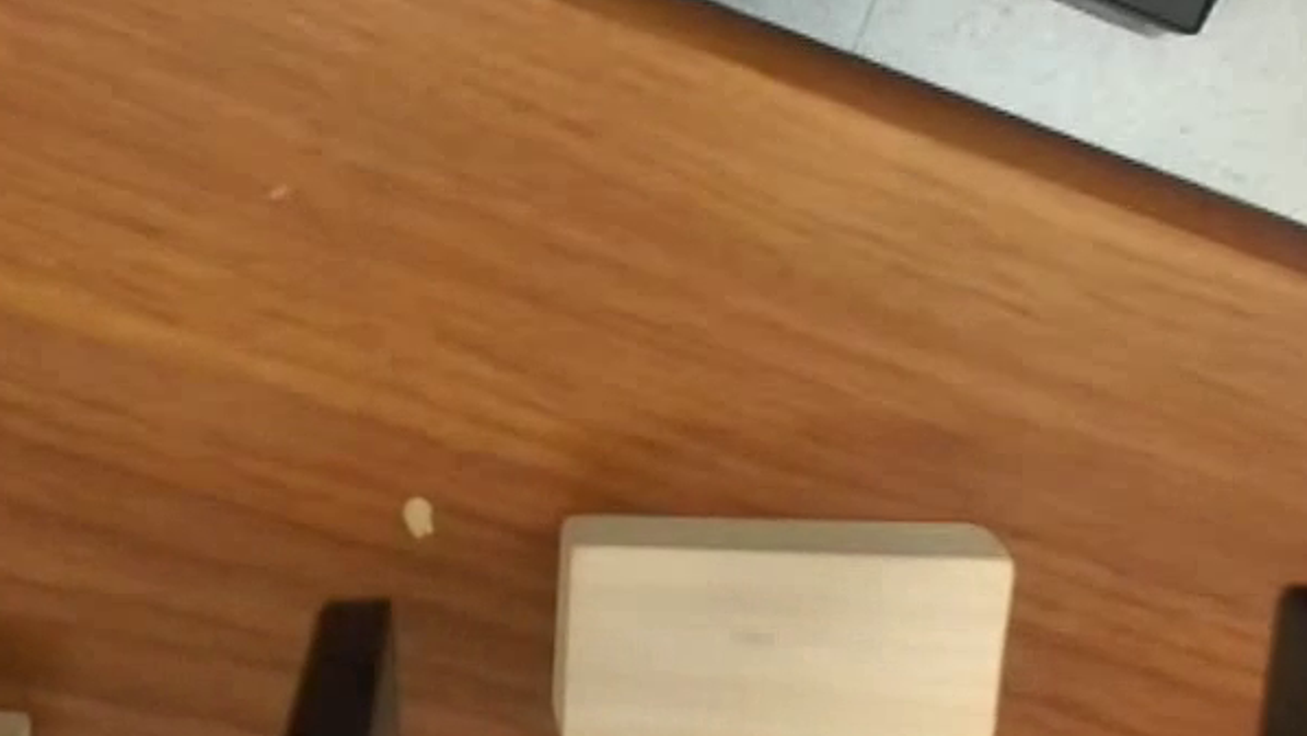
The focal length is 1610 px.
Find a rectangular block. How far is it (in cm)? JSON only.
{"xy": [780, 651], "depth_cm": 20.0}
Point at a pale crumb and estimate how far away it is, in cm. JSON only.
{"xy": [421, 520], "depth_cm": 22.1}
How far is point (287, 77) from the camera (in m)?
0.208
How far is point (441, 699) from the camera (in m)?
0.227
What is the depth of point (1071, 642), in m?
0.234
